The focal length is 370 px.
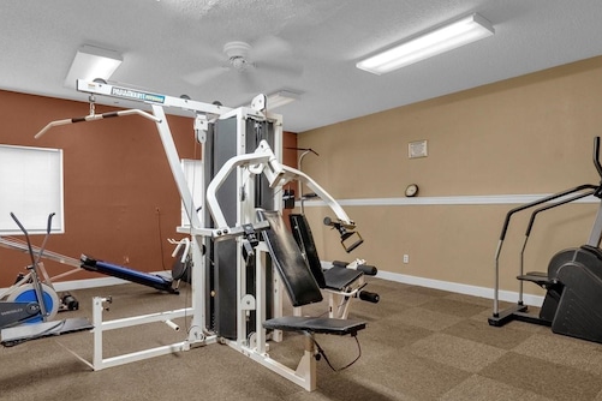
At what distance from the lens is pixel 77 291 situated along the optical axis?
4.71 meters

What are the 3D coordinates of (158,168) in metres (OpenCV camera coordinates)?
(-2.19, -0.48, 5.56)

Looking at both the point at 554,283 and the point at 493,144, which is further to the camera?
the point at 493,144

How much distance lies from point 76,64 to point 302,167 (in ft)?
14.3

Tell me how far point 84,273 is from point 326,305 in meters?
3.31

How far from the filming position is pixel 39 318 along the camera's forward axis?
3.05m

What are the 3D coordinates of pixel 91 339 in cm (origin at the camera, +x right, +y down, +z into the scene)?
(-184, 122, 309)

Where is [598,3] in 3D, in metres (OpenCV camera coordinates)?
(2.14, -1.42, 2.91)

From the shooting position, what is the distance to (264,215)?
2720 mm

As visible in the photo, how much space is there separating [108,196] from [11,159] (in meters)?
1.21

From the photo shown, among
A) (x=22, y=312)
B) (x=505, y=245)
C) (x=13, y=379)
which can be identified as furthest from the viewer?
(x=505, y=245)

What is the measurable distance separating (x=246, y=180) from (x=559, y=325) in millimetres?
2959

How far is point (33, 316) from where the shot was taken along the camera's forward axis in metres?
2.99

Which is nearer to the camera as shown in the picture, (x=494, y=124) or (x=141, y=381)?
(x=141, y=381)

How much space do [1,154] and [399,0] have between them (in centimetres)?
478

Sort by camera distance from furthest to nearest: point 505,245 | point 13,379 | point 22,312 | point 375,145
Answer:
point 375,145 → point 505,245 → point 22,312 → point 13,379

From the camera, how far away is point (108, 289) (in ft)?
15.8

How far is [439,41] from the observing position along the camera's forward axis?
11.2ft

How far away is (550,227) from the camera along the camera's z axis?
13.9ft

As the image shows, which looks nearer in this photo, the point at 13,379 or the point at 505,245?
the point at 13,379

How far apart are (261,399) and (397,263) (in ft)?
12.7

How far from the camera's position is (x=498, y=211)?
4.61m

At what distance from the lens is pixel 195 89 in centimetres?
454
